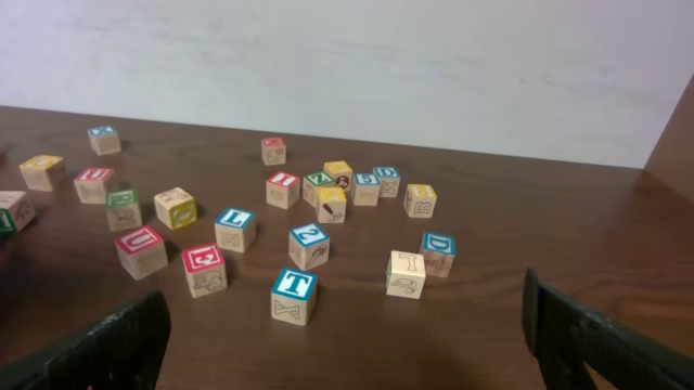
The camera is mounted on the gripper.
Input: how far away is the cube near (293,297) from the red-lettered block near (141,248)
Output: 14 centimeters.
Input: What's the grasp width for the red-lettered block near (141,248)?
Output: 4 centimeters.
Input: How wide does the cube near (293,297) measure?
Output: 3 centimeters.
